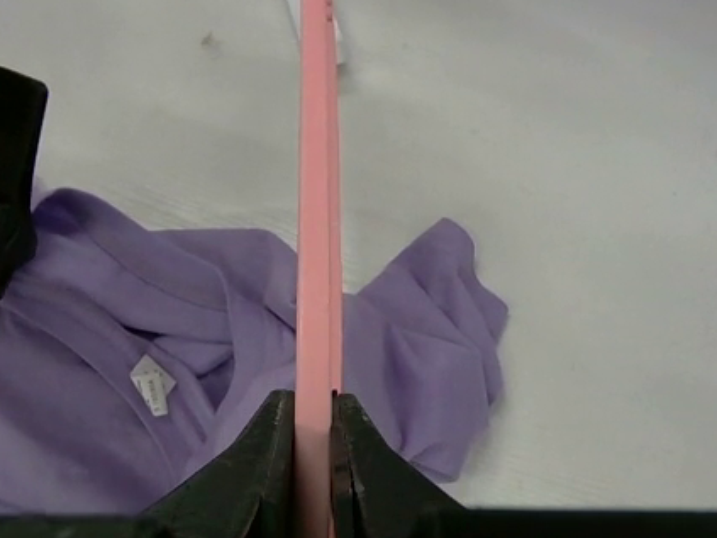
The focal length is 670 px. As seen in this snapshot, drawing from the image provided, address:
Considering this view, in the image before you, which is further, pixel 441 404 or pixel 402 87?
pixel 402 87

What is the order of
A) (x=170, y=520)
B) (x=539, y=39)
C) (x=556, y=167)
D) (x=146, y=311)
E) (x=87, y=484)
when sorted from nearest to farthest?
(x=170, y=520), (x=87, y=484), (x=146, y=311), (x=556, y=167), (x=539, y=39)

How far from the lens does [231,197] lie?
43.8 centimetres

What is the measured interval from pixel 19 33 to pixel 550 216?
411 millimetres

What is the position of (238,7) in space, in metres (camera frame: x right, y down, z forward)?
(-0.089, -0.192, 0.499)

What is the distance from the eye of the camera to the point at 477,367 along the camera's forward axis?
360 mm

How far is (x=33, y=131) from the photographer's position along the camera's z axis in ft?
0.872

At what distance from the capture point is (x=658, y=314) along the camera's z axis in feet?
1.304

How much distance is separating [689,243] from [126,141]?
368mm

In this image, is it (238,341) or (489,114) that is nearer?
(238,341)

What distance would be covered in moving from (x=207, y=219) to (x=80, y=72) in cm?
16.3

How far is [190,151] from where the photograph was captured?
453 millimetres

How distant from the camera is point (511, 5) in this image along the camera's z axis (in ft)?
1.605

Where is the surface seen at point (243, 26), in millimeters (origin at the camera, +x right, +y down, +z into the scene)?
(-84, -176, 493)

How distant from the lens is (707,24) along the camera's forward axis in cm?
47.6

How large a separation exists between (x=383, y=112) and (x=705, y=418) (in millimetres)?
269

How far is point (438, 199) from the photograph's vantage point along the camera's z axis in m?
0.432

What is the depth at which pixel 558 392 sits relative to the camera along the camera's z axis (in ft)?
1.250

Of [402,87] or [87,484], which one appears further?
[402,87]

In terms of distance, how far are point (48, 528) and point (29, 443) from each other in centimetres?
33.9

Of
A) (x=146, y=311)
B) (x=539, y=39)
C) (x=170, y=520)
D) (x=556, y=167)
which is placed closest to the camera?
(x=170, y=520)

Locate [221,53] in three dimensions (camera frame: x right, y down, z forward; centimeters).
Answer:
(-9.9, -15.4, 48.4)
